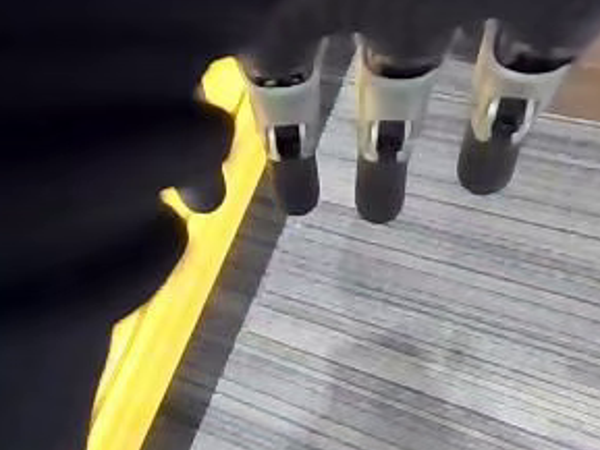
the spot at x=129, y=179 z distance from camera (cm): 6.8
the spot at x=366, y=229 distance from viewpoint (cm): 63.5
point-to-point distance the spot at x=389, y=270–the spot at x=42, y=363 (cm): 55.8
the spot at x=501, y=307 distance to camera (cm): 57.8
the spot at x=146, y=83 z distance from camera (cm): 6.5
